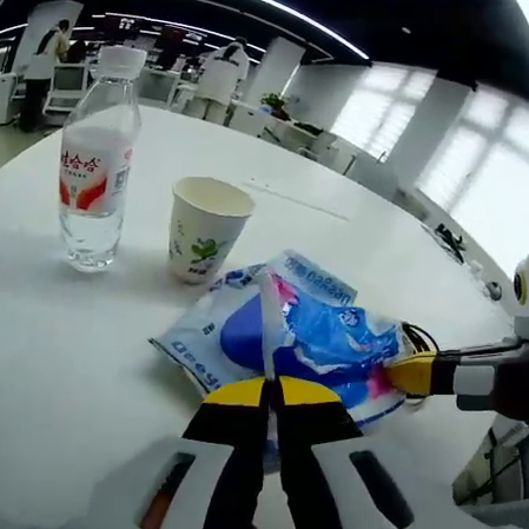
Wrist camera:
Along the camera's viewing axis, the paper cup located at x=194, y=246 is 19.5 centimetres out.
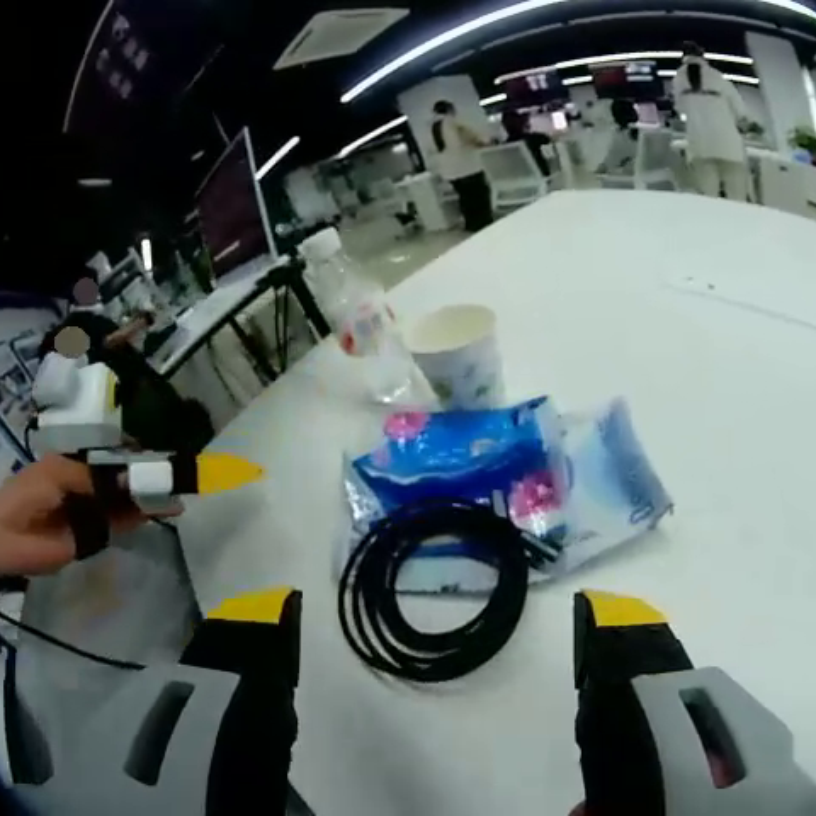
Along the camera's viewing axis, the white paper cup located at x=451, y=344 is 25.2 centimetres out.
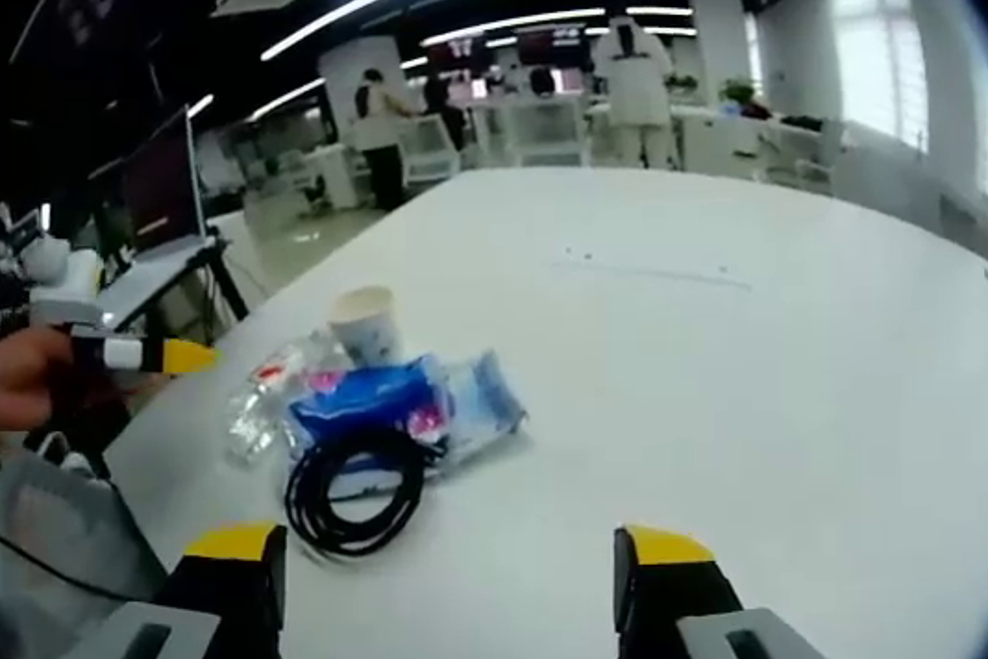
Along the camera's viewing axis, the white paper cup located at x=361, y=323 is 35.4 centimetres out.
